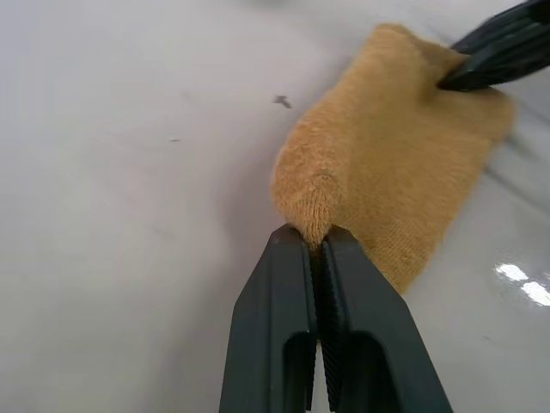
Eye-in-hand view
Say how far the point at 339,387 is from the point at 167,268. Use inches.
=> Roughly 2.3 inches.
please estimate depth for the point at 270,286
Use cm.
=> Roughly 6.8 centimeters.
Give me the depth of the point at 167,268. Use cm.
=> Roughly 10.1 centimeters.
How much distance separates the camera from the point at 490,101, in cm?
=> Roughly 18.0 centimeters.
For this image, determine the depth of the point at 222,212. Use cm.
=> Roughly 11.3 centimeters.
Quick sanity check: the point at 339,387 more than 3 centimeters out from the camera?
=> Yes.
